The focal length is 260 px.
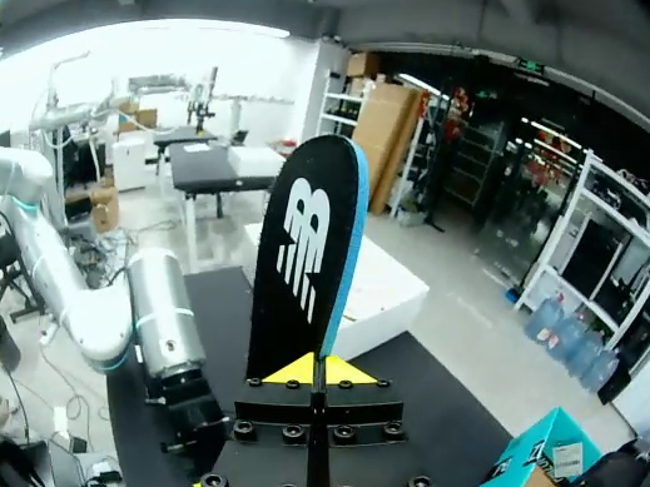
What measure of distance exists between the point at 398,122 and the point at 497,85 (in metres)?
2.061

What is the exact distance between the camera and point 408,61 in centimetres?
384.3

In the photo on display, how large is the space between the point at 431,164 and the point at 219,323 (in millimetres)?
3440

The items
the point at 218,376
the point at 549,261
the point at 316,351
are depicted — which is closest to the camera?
the point at 316,351

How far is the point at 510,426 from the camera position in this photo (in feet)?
3.439

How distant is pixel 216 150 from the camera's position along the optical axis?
1933 mm

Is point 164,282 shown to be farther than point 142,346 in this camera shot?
Yes

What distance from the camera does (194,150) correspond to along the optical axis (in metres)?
1.879

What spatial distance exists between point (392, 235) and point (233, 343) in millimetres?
2781

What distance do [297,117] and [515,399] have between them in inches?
210.01

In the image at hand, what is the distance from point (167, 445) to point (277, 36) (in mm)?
5310

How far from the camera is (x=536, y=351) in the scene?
5.474ft

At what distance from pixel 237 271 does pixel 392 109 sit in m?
3.119

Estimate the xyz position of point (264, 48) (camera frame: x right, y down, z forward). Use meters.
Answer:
(-1.039, -3.493, 3.693)

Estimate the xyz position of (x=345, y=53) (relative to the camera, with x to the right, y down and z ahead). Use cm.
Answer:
(41.0, -383.8, 432.8)

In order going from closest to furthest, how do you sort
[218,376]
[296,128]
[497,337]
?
[218,376]
[497,337]
[296,128]

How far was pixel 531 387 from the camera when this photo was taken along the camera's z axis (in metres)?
1.321

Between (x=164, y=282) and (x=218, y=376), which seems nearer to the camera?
(x=164, y=282)

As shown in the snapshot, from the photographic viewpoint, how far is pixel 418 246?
2.989 metres

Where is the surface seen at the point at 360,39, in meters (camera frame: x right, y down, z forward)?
(0.657, -3.812, 3.833)

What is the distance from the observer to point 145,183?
9.941ft

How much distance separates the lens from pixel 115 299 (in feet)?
0.959

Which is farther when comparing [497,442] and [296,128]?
[296,128]
